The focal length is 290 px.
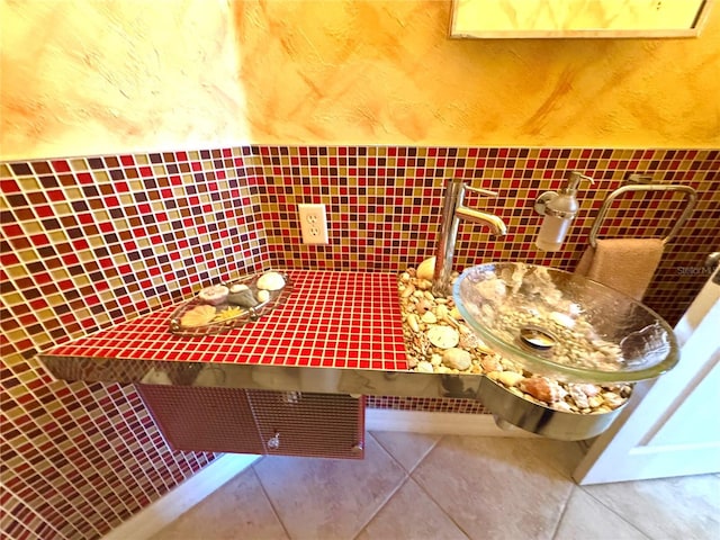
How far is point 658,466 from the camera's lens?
3.62ft

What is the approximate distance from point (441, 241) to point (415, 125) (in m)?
0.31

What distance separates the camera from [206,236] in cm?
81

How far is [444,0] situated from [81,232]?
37.4 inches

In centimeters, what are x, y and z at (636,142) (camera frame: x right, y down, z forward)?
(73, -34, 77)

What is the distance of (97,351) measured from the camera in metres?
0.66

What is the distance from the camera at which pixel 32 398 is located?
67cm

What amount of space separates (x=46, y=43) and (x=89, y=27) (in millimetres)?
76

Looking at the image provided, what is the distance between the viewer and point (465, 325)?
2.48 feet

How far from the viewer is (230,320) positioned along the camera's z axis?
771mm

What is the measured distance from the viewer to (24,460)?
682mm

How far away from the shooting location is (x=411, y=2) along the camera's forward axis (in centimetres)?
65

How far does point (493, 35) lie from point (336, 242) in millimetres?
637

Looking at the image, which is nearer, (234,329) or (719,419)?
(234,329)

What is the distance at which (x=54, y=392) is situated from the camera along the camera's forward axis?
694mm

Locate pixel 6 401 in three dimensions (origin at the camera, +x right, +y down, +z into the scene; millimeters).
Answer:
(-769, 285, 633)

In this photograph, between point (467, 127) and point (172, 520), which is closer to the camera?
point (467, 127)

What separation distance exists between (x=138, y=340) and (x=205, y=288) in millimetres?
203

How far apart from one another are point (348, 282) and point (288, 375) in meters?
0.36

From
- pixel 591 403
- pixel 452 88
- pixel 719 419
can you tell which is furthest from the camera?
pixel 719 419

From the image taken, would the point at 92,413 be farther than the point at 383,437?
No

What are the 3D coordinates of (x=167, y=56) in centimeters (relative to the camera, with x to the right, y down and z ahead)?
(-41, -46, 63)

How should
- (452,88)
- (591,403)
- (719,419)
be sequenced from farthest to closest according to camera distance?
(719,419), (452,88), (591,403)
